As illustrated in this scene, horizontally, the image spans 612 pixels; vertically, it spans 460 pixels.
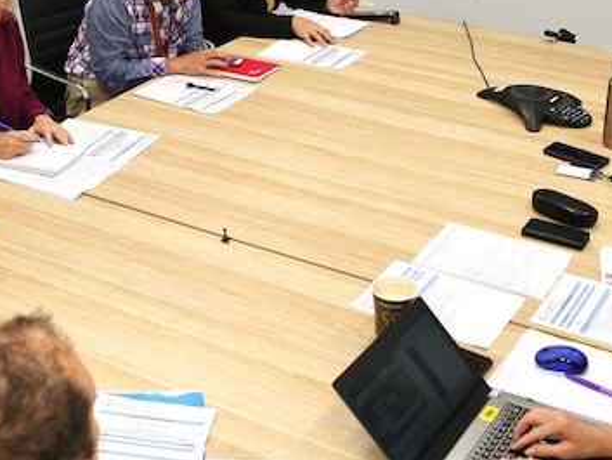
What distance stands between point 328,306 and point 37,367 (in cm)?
108

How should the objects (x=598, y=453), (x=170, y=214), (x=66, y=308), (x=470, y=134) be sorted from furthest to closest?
1. (x=470, y=134)
2. (x=170, y=214)
3. (x=66, y=308)
4. (x=598, y=453)

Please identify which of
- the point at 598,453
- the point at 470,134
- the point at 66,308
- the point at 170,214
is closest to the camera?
the point at 598,453

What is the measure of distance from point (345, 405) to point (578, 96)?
6.45ft

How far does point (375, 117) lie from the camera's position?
3.31 metres

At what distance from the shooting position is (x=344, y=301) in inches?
91.5

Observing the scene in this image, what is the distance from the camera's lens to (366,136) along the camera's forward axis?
125 inches

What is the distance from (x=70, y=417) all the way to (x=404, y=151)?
6.37 ft

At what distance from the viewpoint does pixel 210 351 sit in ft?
7.00

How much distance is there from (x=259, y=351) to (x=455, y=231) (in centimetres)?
71

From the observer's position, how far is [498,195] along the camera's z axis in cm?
283

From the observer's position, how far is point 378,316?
2129mm

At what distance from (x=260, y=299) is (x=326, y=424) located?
0.45m

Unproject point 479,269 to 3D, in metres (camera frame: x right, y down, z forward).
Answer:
(0.39, 0.09, 2.46)

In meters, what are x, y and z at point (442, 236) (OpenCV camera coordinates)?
(0.33, 0.02, 2.60)

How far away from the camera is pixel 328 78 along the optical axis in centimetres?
363

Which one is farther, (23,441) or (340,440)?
(340,440)

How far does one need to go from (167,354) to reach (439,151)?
1.26m

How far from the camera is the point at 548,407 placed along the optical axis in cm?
201

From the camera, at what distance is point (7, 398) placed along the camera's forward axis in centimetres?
124

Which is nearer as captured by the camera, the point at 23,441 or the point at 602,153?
the point at 23,441

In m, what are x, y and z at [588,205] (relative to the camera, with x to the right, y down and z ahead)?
(0.71, -0.06, 2.73)

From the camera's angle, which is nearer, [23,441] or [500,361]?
[23,441]
